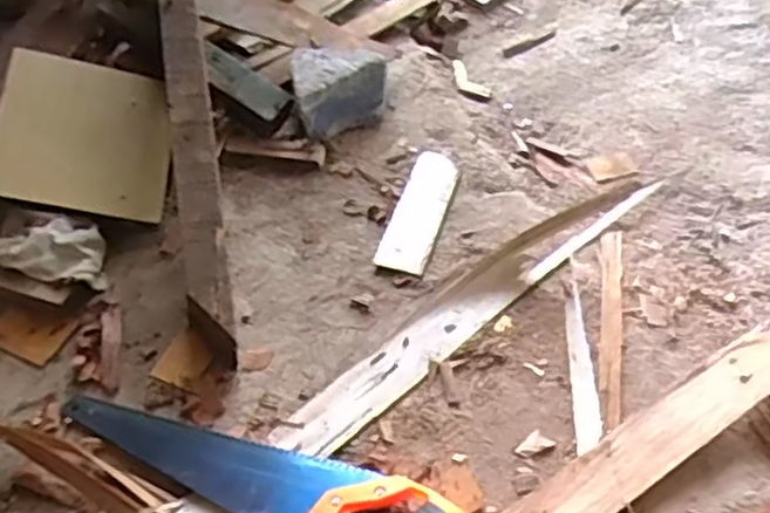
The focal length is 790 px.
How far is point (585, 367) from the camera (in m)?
0.846
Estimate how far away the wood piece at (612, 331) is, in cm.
90.1
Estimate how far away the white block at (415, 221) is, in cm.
99.2
